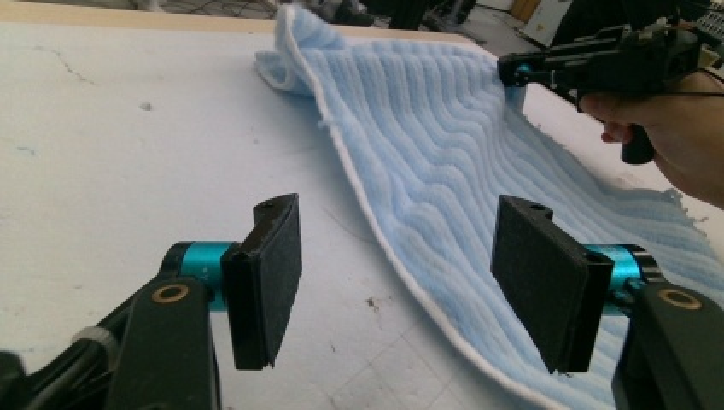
Estimate the true distance between the point at (548,161) and the towel at (443,146).
A. 0.195 m B. 0.115 m
Answer:
B.
Estimate the true distance between the point at (251,214) and the point at (468,363).
A. 0.052 m B. 0.239 m C. 0.112 m
Answer:
C.
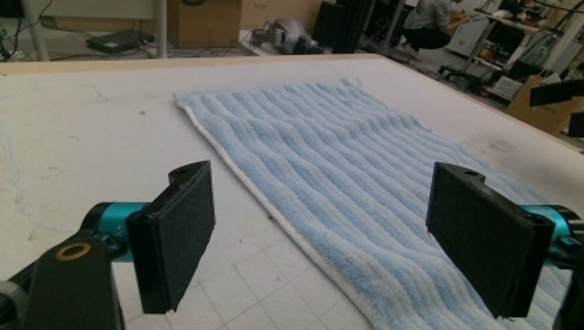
Estimate the true distance between the point at (525,112) and the towel at (331,165).
A. 1.414 m B. 3.063 m C. 0.652 m
Answer:
B.
Estimate the true distance between the point at (116,106) and the point at (477,277).
A. 0.283 m B. 0.027 m C. 0.130 m D. 0.060 m
Answer:
A.
